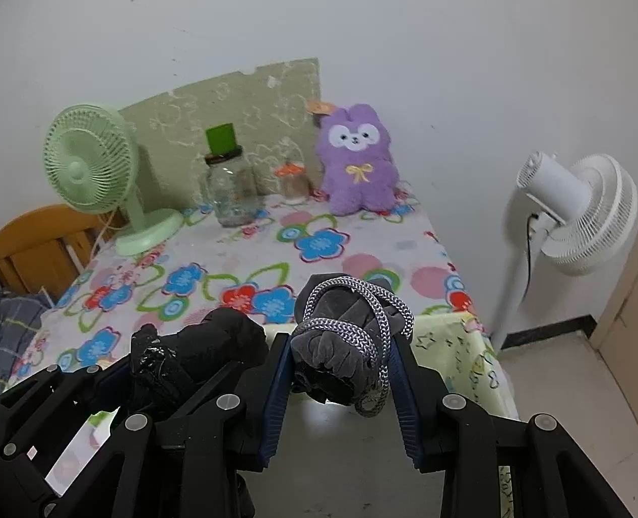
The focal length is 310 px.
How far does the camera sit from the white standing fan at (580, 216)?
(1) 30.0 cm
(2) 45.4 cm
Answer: 2
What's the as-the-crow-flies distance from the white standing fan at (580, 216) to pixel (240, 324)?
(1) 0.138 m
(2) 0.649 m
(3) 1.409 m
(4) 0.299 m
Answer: 2
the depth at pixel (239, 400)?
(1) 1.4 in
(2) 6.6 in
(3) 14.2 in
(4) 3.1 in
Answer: 4
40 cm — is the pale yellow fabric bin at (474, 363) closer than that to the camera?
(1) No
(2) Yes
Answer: 2
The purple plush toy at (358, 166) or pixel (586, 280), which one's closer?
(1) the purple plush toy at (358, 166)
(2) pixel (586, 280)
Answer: 1
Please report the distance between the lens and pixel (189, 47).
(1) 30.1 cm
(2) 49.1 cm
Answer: 2
